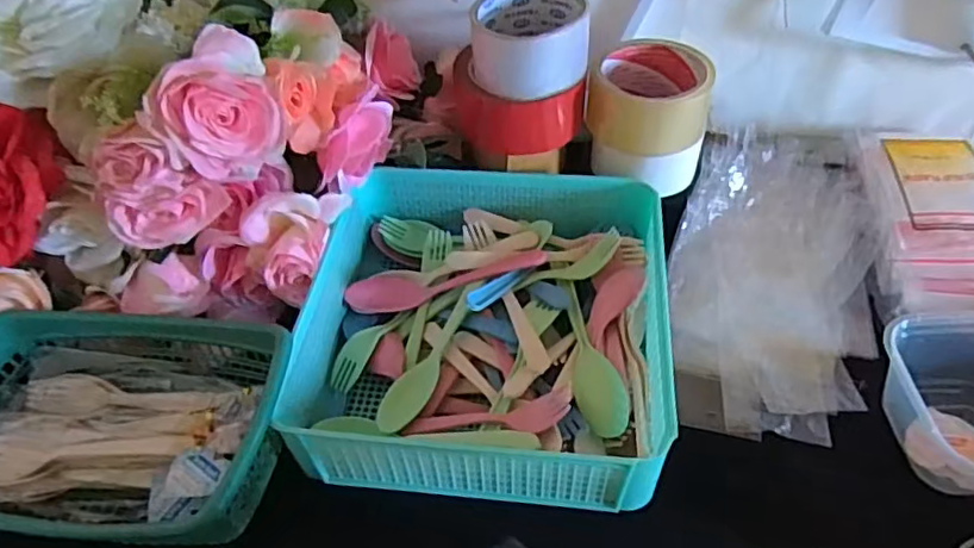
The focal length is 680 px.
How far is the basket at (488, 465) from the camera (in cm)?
50.6
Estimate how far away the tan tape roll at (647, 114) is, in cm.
54.3
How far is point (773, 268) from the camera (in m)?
0.527
